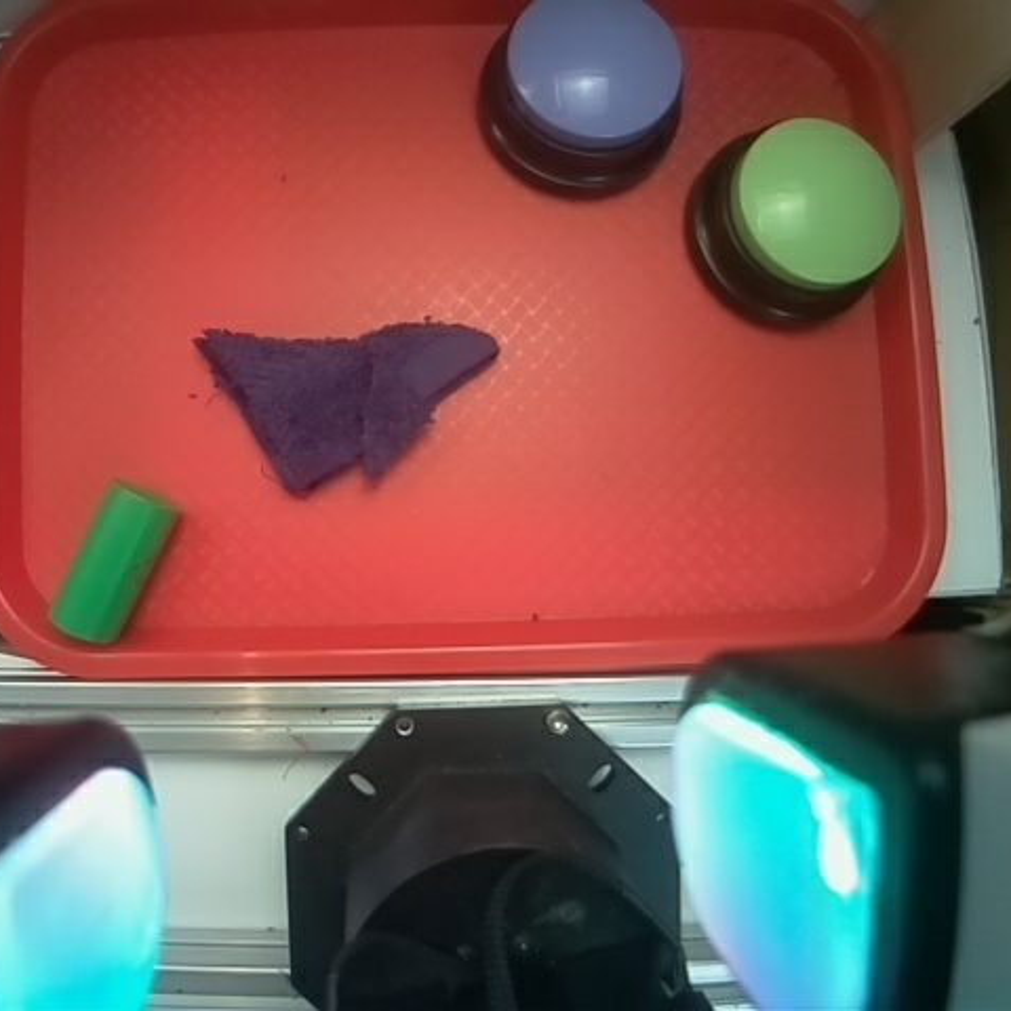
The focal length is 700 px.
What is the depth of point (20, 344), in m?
0.292
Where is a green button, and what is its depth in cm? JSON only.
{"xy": [811, 205], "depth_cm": 26.6}
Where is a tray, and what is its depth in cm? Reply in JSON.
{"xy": [668, 571], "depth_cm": 29.2}
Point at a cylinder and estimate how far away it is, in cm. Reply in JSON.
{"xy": [114, 563], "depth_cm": 26.8}
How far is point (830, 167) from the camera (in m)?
0.267
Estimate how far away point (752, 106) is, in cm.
29.8
